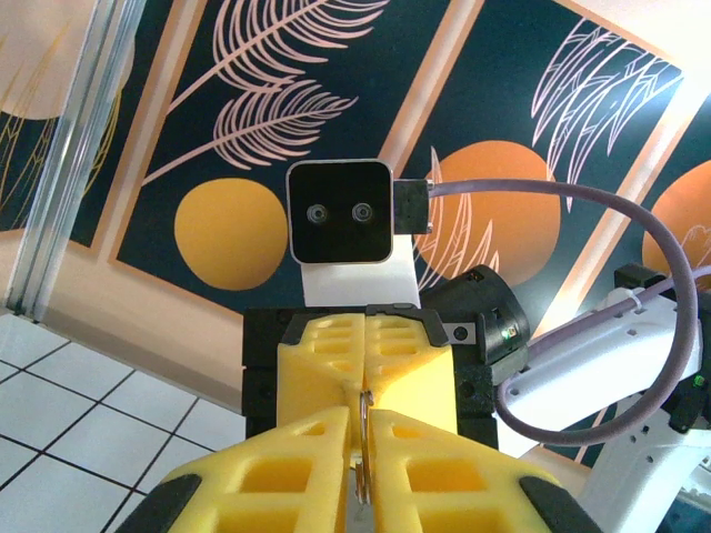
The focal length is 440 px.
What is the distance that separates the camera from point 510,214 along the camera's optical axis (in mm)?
670

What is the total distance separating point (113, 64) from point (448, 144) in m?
0.49

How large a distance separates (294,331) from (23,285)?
0.73 meters

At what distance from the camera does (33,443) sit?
0.46m

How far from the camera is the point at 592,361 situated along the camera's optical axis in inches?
11.49

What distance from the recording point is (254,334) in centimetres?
17.6

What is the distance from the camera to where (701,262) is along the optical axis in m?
0.69

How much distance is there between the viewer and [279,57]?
0.62 m

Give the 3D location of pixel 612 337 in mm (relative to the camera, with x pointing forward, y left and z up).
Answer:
(299, -178, -47)

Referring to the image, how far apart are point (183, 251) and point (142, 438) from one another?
0.929ft

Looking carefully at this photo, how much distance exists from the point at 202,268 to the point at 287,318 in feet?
1.83

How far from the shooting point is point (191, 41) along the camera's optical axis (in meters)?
0.62

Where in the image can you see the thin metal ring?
(362,444)

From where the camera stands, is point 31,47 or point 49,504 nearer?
point 49,504

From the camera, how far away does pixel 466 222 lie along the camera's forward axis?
26.54 inches

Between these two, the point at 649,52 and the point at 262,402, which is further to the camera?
the point at 649,52

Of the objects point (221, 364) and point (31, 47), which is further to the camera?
point (221, 364)

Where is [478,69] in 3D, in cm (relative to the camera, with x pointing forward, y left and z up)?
(62.3, -17.8, 28.5)
